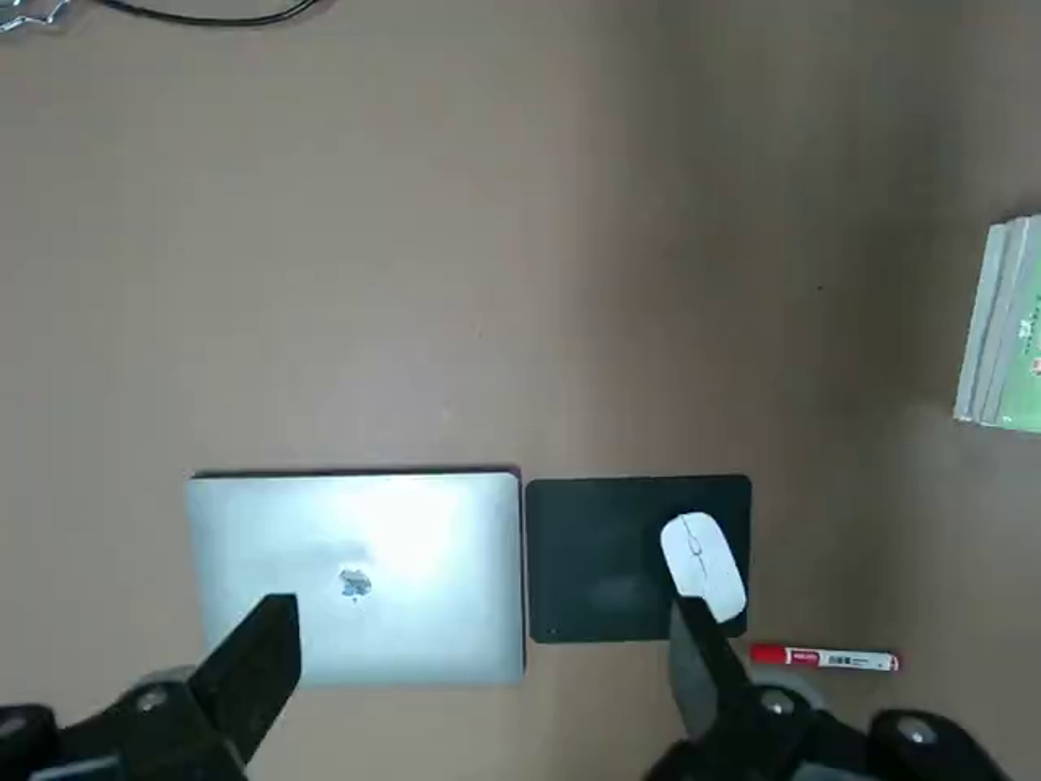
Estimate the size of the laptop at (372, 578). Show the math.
Real span ≈ 30.4 cm
Edges: (198, 581), (520, 577)
Apparent span = √((520 − 198)² + (581 − 577)²) = 322 px
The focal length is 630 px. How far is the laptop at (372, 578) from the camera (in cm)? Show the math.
Distance from the camera = focal length × real span ÷ apparent span = 630 × 30.4 ÷ 322 = 59.5 cm
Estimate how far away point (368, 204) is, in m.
0.541
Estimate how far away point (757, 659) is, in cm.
60.6
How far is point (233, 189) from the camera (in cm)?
53.9
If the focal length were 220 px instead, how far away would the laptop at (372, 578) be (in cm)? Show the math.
Distance from the camera = focal length × real span ÷ apparent span = 220 × 30.4 ÷ 322 = 20.8 cm
